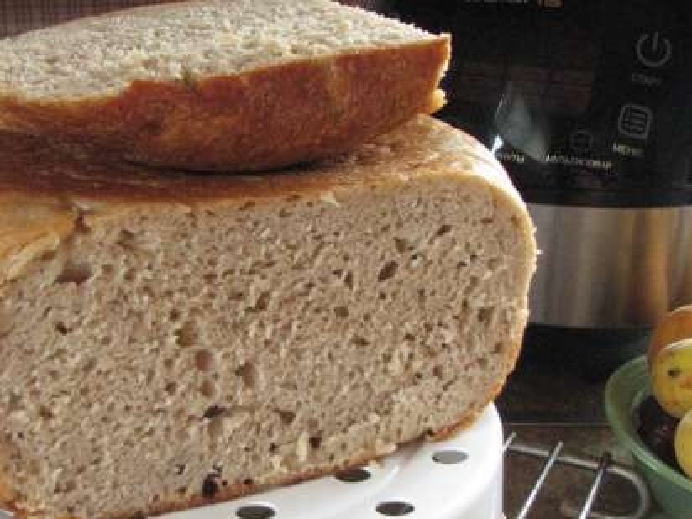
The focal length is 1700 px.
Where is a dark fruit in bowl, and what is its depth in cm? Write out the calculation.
Position in the image: (657, 430)
Edge pixels: (645, 400), (679, 471)
Span in pixels = √((679 - 645)² + (471 - 400)²) = 79 px
Actual span ≈ 2.7 cm
Distance = focal length × actual span / span in pixels = 1700 × 2.7 / 79 = 58.1 cm
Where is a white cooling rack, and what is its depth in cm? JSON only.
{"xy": [325, 498], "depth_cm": 50.9}
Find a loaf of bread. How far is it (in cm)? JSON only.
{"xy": [173, 313], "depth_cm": 49.6}
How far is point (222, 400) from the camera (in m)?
0.513
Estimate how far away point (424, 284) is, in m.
0.527
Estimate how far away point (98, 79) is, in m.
0.478
